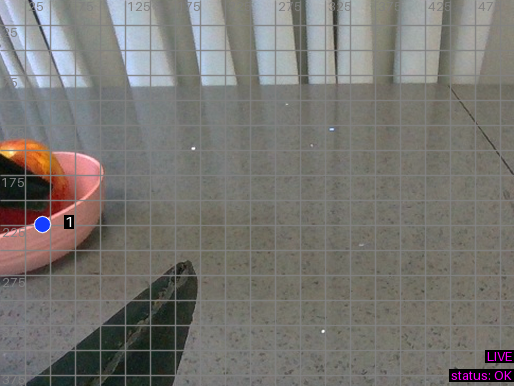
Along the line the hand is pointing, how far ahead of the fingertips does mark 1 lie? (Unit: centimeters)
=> 16.0 cm
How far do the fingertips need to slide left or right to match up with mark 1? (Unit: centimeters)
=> 20.2 cm left
